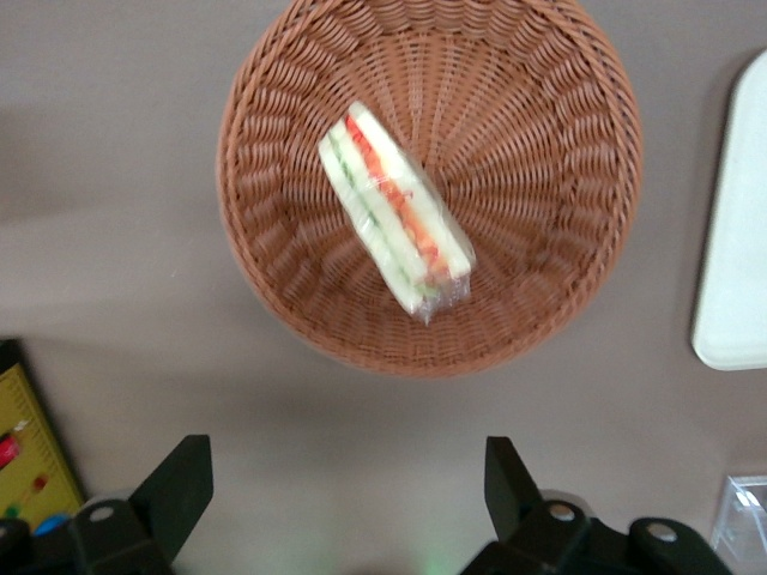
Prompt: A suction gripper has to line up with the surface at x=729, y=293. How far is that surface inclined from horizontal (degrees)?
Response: 1°.

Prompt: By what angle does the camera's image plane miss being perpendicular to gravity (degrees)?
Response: 23°.

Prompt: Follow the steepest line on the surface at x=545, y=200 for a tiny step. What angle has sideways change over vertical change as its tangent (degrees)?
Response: 88°.

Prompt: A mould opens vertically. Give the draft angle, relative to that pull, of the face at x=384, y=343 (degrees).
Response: 32°.

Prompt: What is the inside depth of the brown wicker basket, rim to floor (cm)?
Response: 4.4 cm.

